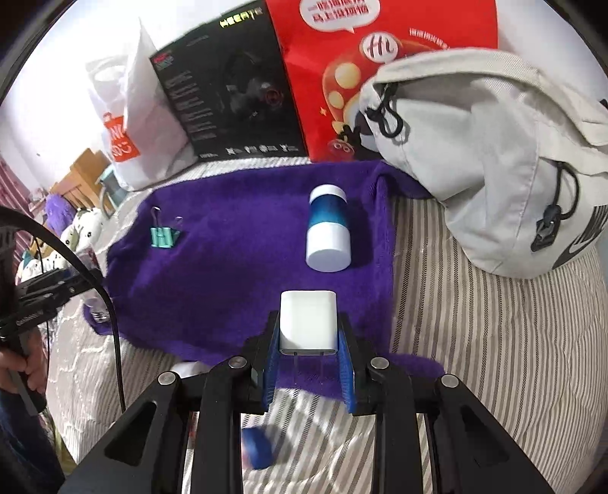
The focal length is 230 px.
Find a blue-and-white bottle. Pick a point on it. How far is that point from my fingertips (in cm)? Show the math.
Where the fingertips would meet: pixel (310, 322), depth ≈ 12.9 cm
Blue-and-white bottle: pixel (328, 232), depth ≈ 18.0 cm
Ahead = object depth − fingertip depth = 18.0 − 12.9 = 5.1 cm
Right of the fingertips ≈ 1.4 cm
Down from the fingertips ≈ -5.7 cm
Straight-line distance = √(ahead² + right² + down²) = √(5.1² + 1.4² + (-5.7)²) = 7.8 cm
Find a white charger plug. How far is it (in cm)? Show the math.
Pixel: (308, 323)
Opposite edges: (308, 290), (308, 355)
Apparent span = 355 − 290 = 65 px
Actual span ≈ 3.0 cm
Depth = focal length × actual span ÷ apparent span = 230 × 3.0 ÷ 65 = 10.6 cm
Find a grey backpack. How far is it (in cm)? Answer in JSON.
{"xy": [494, 160], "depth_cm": 10.2}
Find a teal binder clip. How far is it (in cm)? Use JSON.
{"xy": [163, 236], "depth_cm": 25.7}
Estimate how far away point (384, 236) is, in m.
0.173
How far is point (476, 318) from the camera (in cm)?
15.4
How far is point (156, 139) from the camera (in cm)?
29.3
